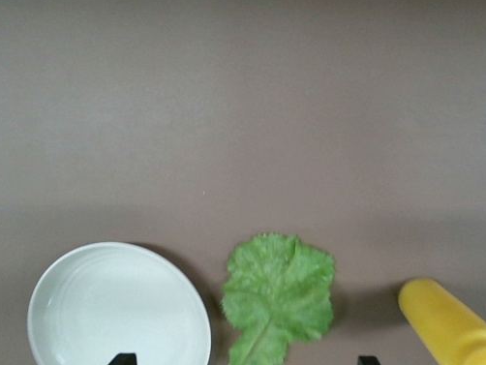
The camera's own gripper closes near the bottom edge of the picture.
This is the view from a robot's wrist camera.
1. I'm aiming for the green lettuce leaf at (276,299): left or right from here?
right
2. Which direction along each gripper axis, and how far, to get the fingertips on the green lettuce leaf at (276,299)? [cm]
1.4 centimeters right, 3.9 centimeters down and 21.8 centimeters forward
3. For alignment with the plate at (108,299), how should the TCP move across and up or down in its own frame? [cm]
17.3 centimeters left and 5.0 centimeters down
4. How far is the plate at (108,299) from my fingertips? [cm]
30.9 centimeters
